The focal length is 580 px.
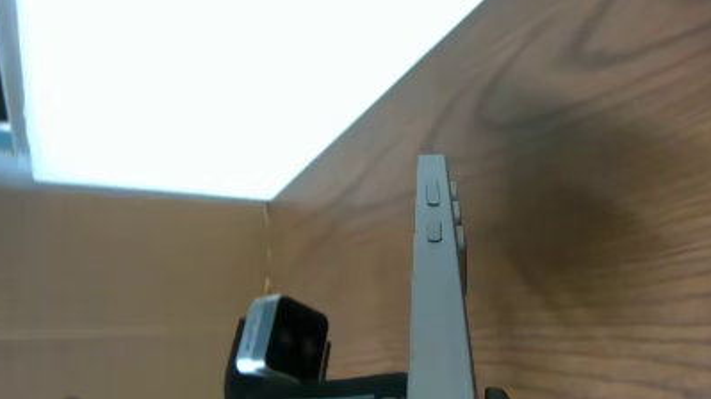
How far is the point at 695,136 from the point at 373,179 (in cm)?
40.2

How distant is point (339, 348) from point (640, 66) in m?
0.497

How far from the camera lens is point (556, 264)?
0.398 m

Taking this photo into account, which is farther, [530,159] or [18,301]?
[18,301]

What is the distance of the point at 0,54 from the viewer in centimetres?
60.1

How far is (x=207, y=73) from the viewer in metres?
0.625

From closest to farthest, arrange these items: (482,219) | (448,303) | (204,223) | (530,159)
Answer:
(448,303)
(530,159)
(482,219)
(204,223)

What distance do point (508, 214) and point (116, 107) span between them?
471 mm

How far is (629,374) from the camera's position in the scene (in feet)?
1.092

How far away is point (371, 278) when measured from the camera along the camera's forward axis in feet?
2.157

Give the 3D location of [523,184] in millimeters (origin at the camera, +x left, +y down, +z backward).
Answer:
(-131, -12, -440)

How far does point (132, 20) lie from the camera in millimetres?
538

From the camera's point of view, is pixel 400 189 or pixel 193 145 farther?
pixel 193 145

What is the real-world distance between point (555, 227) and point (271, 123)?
0.427 m

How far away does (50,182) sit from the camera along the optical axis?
2.944 feet

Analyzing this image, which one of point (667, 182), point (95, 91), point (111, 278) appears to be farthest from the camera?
point (111, 278)

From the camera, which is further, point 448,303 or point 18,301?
point 18,301

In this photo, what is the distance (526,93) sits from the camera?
44.5cm

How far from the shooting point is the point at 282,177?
91.4cm

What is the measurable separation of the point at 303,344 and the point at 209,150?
547 millimetres

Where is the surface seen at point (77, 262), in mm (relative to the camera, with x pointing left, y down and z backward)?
(396, 93, -881)

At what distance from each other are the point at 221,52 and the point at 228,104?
110 millimetres

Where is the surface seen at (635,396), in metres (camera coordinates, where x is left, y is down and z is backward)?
(-0.170, 0.120, -0.327)
